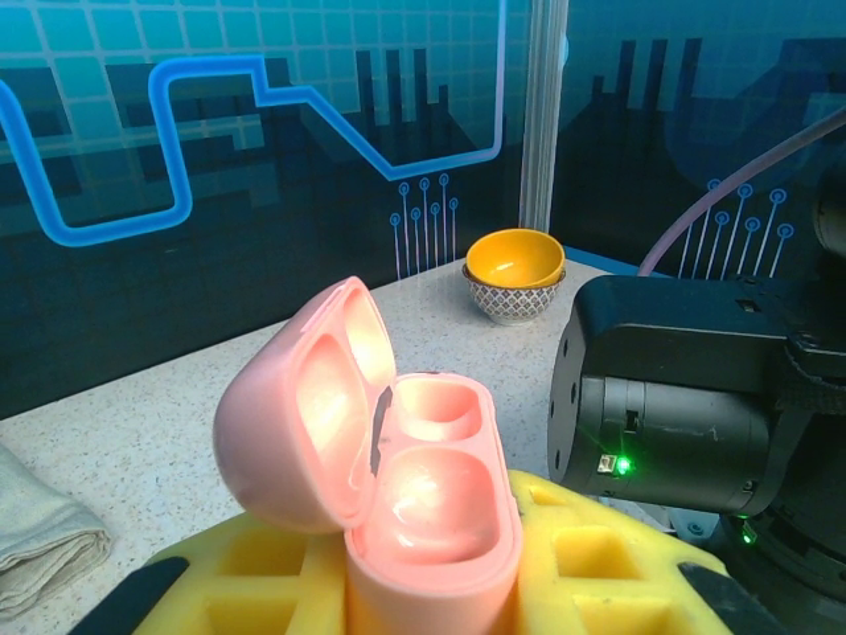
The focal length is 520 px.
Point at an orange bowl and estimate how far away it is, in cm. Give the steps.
Pixel: (516, 258)
Edges: (468, 257), (565, 257)
Apparent size = 565 - 468 = 97 px
Real size ≈ 11.1 cm
Distance from the camera = focal length * real size / apparent size = 520 * 11.1 / 97 = 59.5 cm
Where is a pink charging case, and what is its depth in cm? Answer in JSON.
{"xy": [423, 517], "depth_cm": 6.5}
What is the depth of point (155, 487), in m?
0.395
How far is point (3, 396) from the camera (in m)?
0.474
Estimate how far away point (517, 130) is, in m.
0.809
